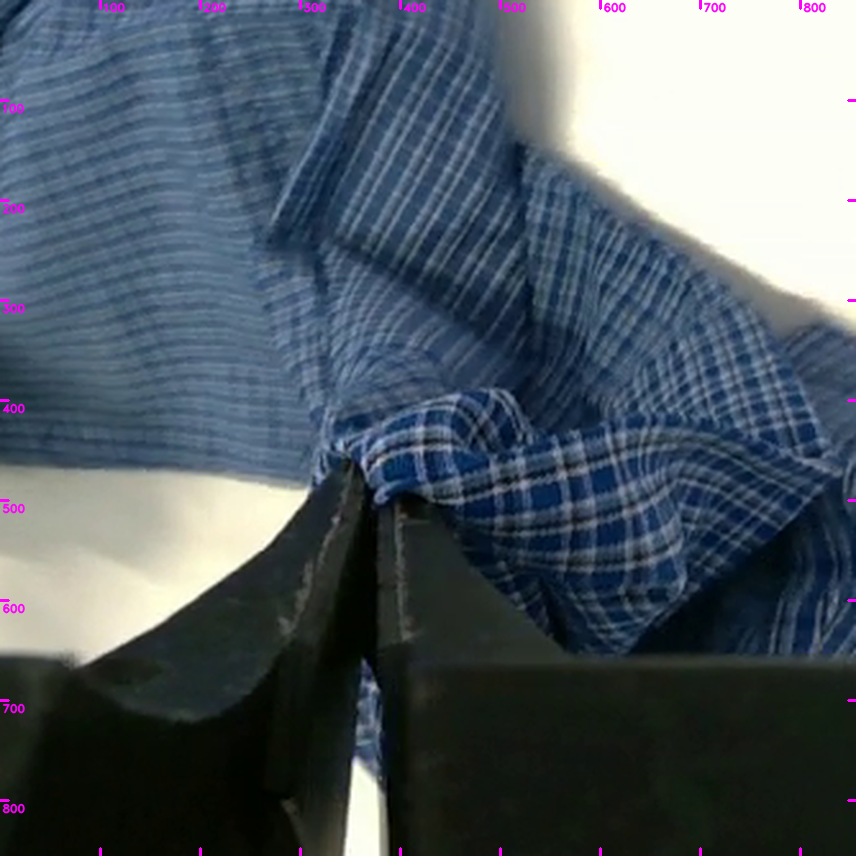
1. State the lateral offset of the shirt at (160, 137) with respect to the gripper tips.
Left 0.078 meters.
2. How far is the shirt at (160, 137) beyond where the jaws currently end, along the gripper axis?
0.187 meters.
